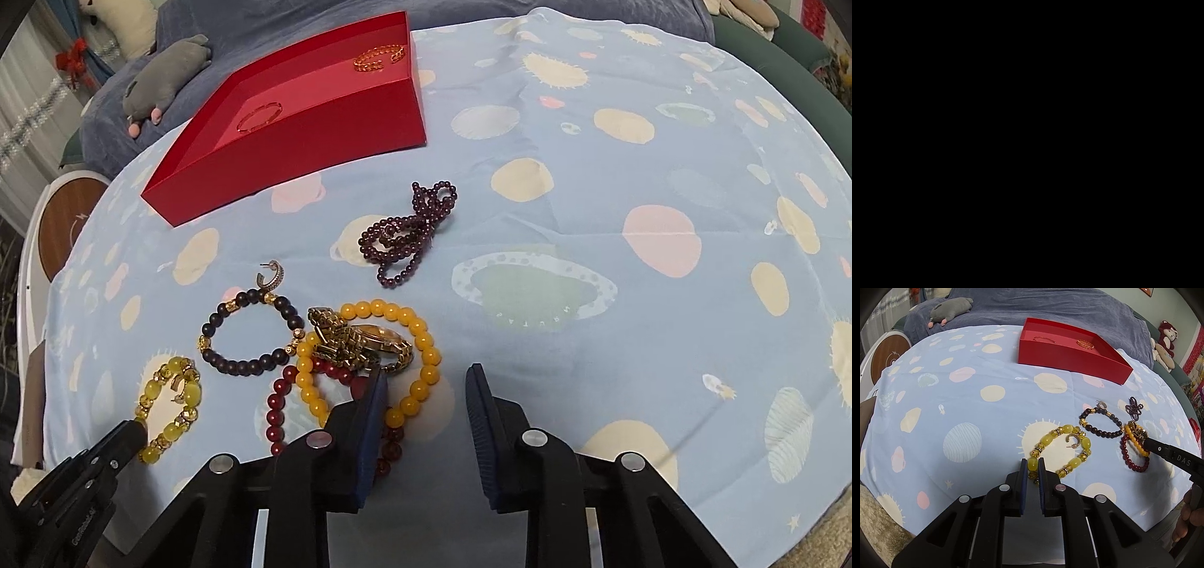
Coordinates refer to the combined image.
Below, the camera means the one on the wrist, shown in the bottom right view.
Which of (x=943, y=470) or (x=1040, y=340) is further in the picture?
(x=1040, y=340)

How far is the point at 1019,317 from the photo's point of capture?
2.160 ft

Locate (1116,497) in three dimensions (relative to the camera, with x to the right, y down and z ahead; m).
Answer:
(0.097, 0.080, 0.115)

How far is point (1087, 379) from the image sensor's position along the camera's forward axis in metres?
0.225

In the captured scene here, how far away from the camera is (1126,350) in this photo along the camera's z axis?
2.433ft

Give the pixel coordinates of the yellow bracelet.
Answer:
(1062, 448)

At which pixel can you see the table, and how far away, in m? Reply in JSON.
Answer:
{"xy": [963, 409], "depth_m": 0.154}

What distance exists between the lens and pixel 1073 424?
0.163 meters

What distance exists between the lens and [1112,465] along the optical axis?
137 mm

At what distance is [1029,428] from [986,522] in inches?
4.48

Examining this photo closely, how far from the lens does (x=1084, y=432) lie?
0.508 ft

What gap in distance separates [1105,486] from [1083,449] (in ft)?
0.168

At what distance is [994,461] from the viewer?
0.409 feet

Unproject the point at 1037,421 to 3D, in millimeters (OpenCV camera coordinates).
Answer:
(6, -8, 157)

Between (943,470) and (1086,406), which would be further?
(1086,406)

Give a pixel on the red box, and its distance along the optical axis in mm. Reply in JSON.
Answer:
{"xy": [1072, 359], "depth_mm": 207}

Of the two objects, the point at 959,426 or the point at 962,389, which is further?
the point at 962,389

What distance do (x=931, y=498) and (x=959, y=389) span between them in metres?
0.153

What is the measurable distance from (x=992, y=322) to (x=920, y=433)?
0.885m

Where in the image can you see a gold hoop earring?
(1074, 440)

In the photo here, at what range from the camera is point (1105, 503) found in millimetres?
56
